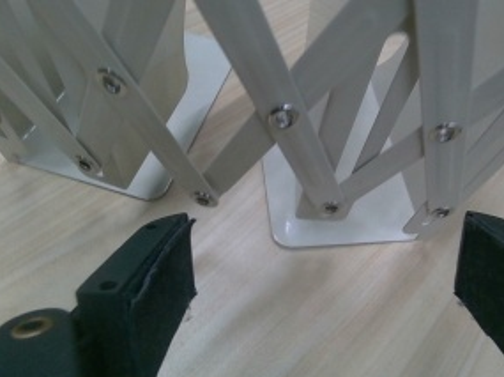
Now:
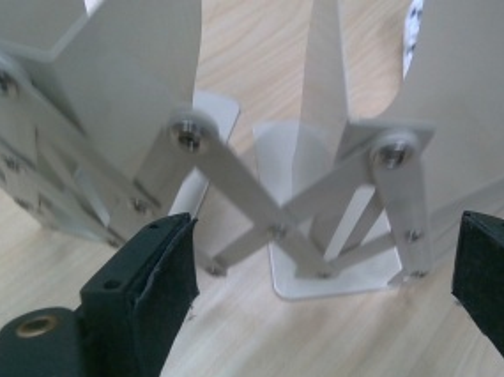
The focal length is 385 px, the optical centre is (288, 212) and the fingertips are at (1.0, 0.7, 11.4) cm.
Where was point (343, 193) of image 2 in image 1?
[369, 51]
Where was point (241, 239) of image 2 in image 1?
[237, 139]
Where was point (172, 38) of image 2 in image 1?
out of view
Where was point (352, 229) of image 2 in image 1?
[373, 123]
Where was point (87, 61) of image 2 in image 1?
out of view
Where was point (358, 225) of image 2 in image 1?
[380, 116]
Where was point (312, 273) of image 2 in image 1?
[317, 203]
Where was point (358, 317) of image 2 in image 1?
[368, 271]
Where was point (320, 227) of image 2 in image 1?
[334, 119]
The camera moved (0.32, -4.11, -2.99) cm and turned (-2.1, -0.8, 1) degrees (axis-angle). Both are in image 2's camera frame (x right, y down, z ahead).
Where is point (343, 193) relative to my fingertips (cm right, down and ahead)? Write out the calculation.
Same point in image 1: (369, 51)
Lens distortion: small
Corrected for the turn = (369, 51) rotated by (2.1, 0.8, -1) degrees = (373, 32)
Shift in y = 32 − 193 = -161 px
Pixels from centre = 32 − 212 = -180 px
Depth = (focal length × move down − pixels from centre × move ahead) ÷ shift = (385 × (-4.11) − (-180) × (-2.99)) ÷ (-161) = (-1582.35 − 538.2) ÷ (-161) = -2120.55 ÷ (-161) = 13.2 cm
Right of the camera = (x − centre x) × depth ÷ focal length = (343 − 288) × 13.2 ÷ 385 = 1.9 cm
Down from the camera = (y − centre y) × depth ÷ focal length = (193 − 212) × 13.2 ÷ 385 = -0.7 cm
Offset = (right, down, depth) − fingertips = (1.9, -0.7, 13.2) − (1.0, 0.7, 11.4) = (0.9, -1.4, 1.8) cm
Would closing now pinch that exact spot? no
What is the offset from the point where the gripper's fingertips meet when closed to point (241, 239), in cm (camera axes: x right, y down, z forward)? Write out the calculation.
Same point in image 1: (237, 139)
Lens distortion: small
Corrected for the turn = (237, 139) rotated by (2.1, 0.8, -1) degrees = (241, 125)
Shift in y = 125 − 239 = -114 px
Pixels from centre = 125 − 212 = -87 px
Depth = (focal length × move down − pixels from centre × move ahead) ÷ shift = (385 × (-4.11) − (-87) × (-2.99)) ÷ (-114) = (-1582.35 − 260.13) ÷ (-114) = -1842.48 ÷ (-114) = 16.2 cm
Right of the camera = (x − centre x) × depth ÷ focal length = (241 − 288) × 16.2 ÷ 385 = -2.0 cm
Down from the camera = (y − centre y) × depth ÷ focal length = (239 − 212) × 16.2 ÷ 385 = 1.1 cm
Offset = (right, down, depth) − fingertips = (-2.0, 1.1, 16.2) − (1.0, 0.7, 11.4) = (-3.0, 0.4, 4.8) cm
Would closing now pinch that exact spot? no
